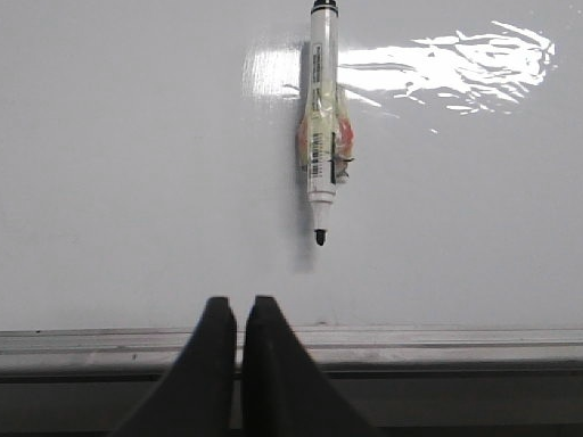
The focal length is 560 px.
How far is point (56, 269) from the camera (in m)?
0.290
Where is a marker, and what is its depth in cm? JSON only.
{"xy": [322, 102], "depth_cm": 29.5}
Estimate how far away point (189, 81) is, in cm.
32.4
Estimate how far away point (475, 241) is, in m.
0.301
